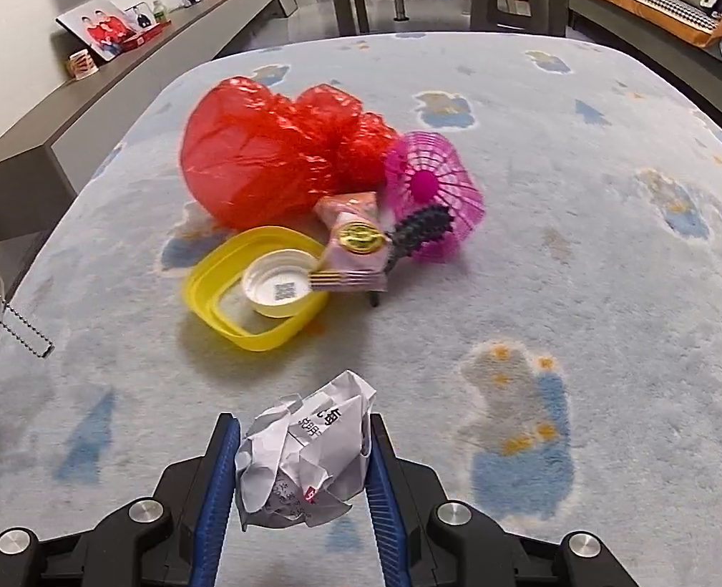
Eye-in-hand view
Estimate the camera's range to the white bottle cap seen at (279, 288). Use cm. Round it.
23 cm, roughly.

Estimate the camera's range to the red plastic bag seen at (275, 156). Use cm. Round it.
It's about 25 cm away.

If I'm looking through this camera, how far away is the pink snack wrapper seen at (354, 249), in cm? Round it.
16 cm, roughly.

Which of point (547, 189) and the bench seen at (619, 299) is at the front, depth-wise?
Going with the bench seen at (619, 299).

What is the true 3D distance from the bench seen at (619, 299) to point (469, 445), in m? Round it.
Around 0.12 m, point to point.

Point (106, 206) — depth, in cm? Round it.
About 33 cm.

